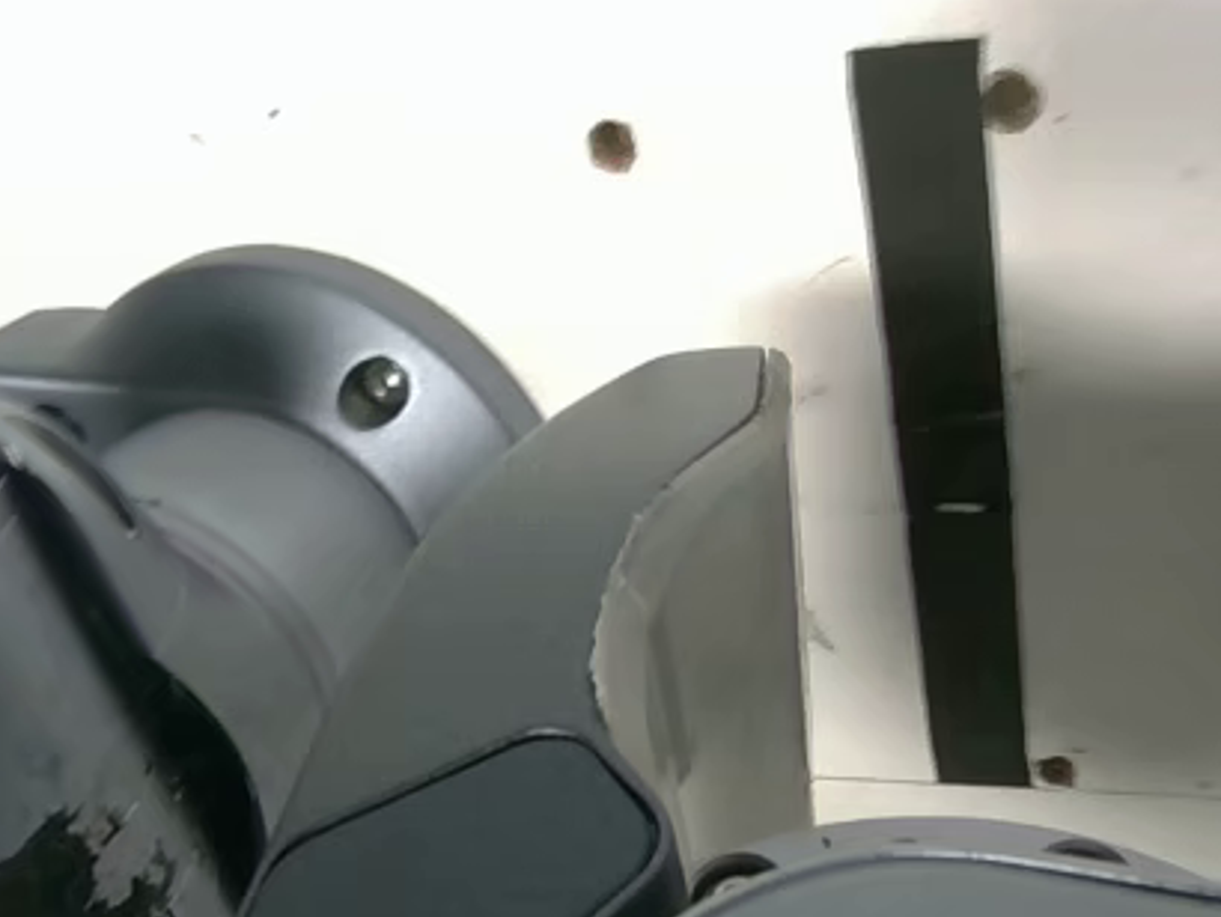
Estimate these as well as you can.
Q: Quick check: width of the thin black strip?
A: 1.9 cm.
